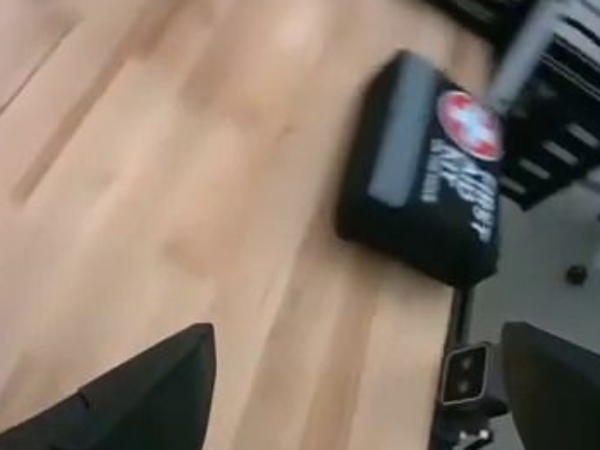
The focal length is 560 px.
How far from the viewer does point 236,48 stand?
47.5 centimetres

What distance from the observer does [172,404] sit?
0.261ft

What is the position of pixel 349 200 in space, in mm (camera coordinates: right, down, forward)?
(37, -18, 409)

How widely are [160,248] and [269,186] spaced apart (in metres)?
0.100

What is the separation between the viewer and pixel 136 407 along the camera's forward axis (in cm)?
6.9

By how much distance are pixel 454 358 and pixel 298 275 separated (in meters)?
0.131

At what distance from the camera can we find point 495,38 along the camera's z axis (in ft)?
2.074

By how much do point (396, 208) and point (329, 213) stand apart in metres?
0.065

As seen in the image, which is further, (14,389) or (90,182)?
(90,182)

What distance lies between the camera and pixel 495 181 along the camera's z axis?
44.5 centimetres

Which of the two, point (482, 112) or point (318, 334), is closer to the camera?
point (318, 334)

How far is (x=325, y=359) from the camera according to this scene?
1.244ft

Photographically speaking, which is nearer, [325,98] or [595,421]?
[595,421]

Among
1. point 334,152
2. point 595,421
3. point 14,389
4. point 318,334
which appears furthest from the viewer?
point 334,152

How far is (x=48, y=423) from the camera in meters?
0.065

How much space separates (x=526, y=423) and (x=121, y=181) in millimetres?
333

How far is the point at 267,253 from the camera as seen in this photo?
399 mm

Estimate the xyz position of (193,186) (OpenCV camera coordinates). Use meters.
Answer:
(-0.076, -0.027, 0.399)

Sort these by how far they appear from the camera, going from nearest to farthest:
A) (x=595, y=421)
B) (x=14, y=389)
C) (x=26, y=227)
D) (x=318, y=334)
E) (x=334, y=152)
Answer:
(x=595, y=421), (x=14, y=389), (x=26, y=227), (x=318, y=334), (x=334, y=152)

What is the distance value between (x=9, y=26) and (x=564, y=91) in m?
0.594

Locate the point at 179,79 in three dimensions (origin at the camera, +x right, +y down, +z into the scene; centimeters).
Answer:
(-9.3, -11.2, 43.7)

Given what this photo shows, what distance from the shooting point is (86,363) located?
31.7 centimetres

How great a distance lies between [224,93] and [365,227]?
15.7 cm
